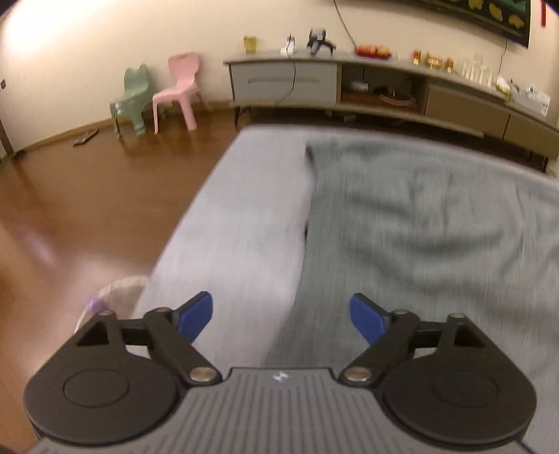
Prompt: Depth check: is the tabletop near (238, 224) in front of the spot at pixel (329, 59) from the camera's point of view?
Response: yes

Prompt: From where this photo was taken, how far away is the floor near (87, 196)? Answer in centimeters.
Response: 120.3 centimeters

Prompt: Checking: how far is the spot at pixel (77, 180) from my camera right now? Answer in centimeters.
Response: 134.8 centimeters

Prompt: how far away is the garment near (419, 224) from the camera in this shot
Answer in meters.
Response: 0.259 meters

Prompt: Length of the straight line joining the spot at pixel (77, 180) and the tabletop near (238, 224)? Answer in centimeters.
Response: 173.4 centimeters

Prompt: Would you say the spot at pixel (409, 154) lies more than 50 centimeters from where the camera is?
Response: no

